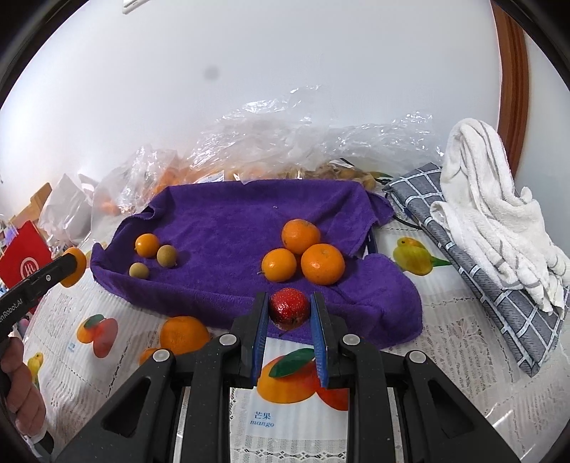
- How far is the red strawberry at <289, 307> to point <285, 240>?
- 12.2 cm
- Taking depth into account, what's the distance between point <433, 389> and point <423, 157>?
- 35.7 cm
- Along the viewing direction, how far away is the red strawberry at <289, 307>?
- 10.6 cm
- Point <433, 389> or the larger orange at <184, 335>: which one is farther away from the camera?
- The larger orange at <184, 335>
